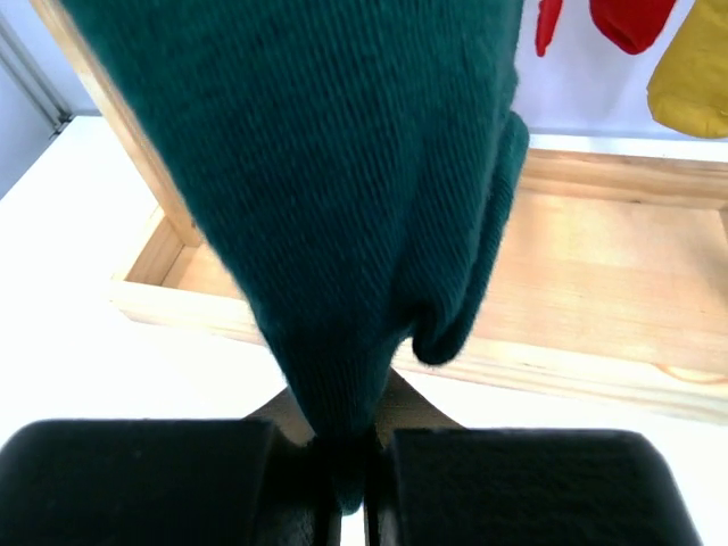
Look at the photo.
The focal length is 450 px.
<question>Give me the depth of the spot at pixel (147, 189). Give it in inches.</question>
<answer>It's roughly 21.2in from the lens.</answer>
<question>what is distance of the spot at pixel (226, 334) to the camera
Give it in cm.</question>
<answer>The camera is 39.7cm from the spot at pixel (226, 334).</answer>
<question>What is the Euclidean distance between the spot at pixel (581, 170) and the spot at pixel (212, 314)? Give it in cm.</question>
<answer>My estimate is 37.0cm.</answer>
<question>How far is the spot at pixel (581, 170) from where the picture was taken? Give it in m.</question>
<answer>Around 0.432m.</answer>
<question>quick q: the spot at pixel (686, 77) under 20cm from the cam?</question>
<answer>No</answer>
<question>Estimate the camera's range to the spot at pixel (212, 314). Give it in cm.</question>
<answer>Roughly 37.0cm.</answer>
